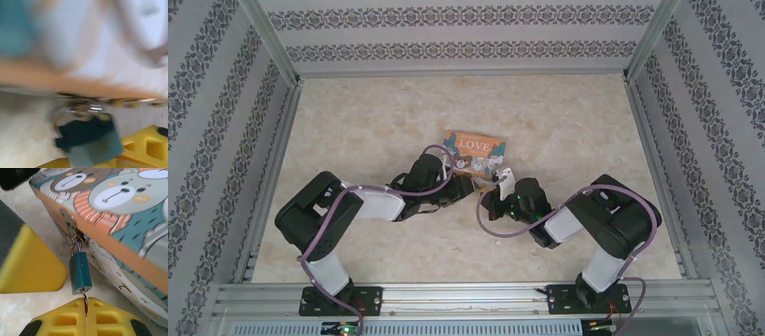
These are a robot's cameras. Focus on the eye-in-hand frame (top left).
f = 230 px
the padlock at pixel column 87, row 134 depth (cm) = 8.8
point column 52, row 116 distance to camera (cm) = 13.7
distant one of point column 91, row 153, point column 50, row 159 = point column 50, row 159
distance the padlock at pixel column 87, row 134 to point column 52, row 116 (cm) = 5.3
point column 44, row 98 distance from lens (cm) = 13.1
